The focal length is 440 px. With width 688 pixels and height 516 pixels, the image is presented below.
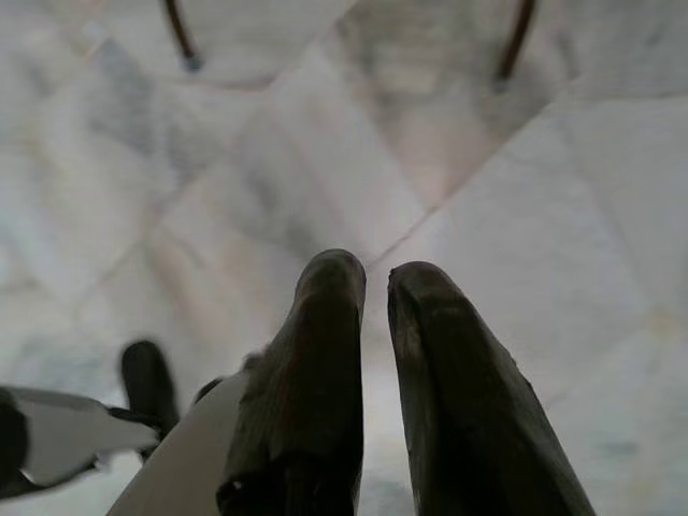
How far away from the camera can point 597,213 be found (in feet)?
2.08

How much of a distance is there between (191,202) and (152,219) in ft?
0.23

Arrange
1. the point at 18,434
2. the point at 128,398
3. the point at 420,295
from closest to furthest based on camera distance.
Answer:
the point at 420,295 < the point at 18,434 < the point at 128,398

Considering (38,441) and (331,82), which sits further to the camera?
(331,82)

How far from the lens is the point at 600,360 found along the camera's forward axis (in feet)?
2.08

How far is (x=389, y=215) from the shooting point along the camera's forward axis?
0.66m

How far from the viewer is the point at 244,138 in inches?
26.37

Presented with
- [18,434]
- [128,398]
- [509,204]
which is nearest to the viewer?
[18,434]

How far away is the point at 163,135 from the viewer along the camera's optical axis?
26.76 inches

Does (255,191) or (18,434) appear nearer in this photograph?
(18,434)

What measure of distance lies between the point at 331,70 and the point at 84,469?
23.34 inches

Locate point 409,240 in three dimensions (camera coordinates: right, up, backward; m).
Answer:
(0.100, 0.023, -0.654)

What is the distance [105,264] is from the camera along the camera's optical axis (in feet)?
2.27

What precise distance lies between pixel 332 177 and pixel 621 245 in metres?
0.44

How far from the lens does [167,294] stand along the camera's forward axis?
2.242ft

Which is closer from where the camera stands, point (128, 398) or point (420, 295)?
point (420, 295)

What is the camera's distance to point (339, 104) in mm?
659

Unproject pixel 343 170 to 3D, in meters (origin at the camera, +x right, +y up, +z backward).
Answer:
(0.001, 0.130, -0.660)

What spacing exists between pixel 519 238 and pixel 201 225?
0.49 metres

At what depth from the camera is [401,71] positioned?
2.140 ft

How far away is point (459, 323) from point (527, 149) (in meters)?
0.65

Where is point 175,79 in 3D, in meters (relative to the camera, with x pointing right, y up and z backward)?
(-0.263, 0.279, -0.676)

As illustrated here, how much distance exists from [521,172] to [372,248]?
0.820 feet
